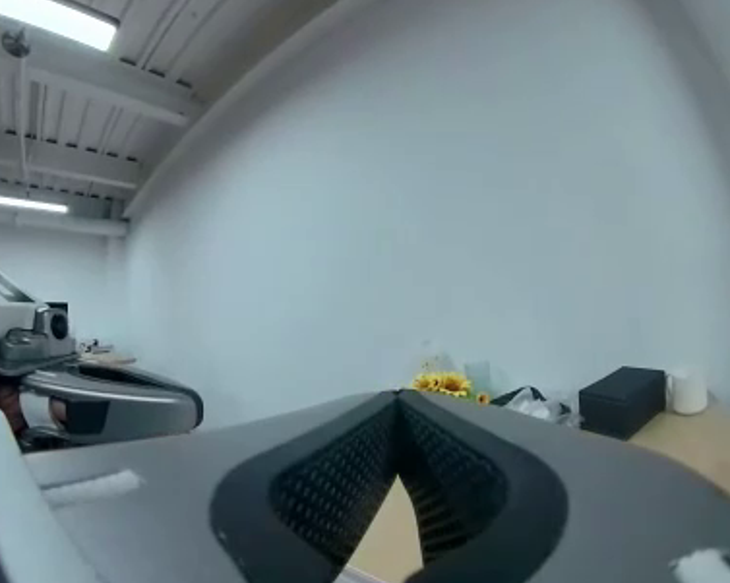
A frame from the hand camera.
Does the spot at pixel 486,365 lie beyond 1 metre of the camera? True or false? False
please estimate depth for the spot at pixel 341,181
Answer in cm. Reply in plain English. The estimated depth of the spot at pixel 341,181 from the camera is 113.5 centimetres.
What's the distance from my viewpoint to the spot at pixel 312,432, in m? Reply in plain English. From the lens, the spot at pixel 312,432 is about 0.084 metres away.
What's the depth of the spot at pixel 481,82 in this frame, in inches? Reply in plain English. In this image, the depth of the spot at pixel 481,82 is roughly 31.2 inches.
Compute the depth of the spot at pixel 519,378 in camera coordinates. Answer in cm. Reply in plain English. The z-distance from the camera to the spot at pixel 519,378 is 79.6 centimetres.
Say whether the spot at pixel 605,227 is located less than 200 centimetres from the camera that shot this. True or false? True
